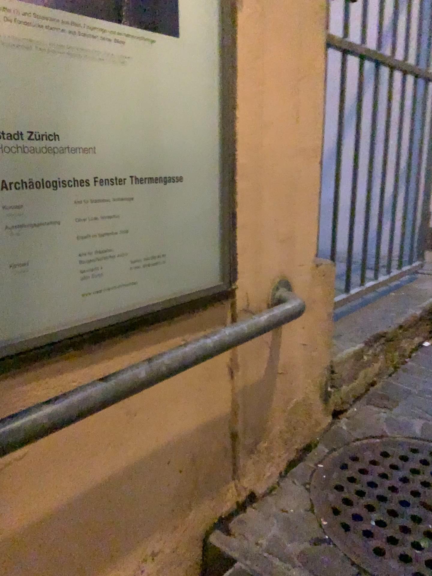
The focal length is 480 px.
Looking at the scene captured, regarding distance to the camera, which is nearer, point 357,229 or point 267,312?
point 267,312

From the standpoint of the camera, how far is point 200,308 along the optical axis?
93cm

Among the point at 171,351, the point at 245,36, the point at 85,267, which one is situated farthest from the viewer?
the point at 245,36

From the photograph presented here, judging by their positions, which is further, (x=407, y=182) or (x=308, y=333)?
(x=407, y=182)

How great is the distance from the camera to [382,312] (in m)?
1.82

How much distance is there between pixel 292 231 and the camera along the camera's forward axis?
1122 mm

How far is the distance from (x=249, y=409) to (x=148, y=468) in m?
0.30

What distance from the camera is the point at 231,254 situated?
958 millimetres

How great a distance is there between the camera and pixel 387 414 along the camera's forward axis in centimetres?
149

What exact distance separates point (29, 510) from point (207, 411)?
1.29 ft

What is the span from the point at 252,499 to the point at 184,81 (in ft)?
3.02

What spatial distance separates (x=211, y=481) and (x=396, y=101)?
1974 mm

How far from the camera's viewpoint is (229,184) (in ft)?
3.02

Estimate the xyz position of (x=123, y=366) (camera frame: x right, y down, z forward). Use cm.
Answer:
(-14, 14, 76)

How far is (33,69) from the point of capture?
0.61m

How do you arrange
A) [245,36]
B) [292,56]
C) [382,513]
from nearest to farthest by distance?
[245,36] < [292,56] < [382,513]

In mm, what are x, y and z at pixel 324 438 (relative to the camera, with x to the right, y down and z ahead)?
(312, 450, 1374)

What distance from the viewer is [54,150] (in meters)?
0.64

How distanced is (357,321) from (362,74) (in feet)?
4.57

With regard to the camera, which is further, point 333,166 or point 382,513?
point 333,166

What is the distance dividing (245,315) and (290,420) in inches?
15.4

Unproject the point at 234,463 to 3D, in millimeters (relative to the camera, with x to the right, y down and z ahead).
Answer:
(43, 416, 1096)

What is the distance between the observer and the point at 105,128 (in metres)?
0.69
